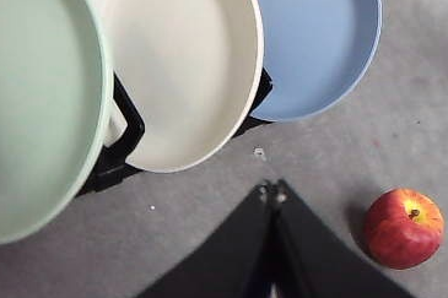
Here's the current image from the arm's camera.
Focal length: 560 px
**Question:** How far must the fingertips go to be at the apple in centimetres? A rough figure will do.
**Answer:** 42

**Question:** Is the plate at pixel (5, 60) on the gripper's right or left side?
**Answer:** left

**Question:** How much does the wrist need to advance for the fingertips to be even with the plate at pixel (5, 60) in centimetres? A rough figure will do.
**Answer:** 28

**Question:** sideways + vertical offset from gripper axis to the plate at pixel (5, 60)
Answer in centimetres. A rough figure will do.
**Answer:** left by 19; down by 5

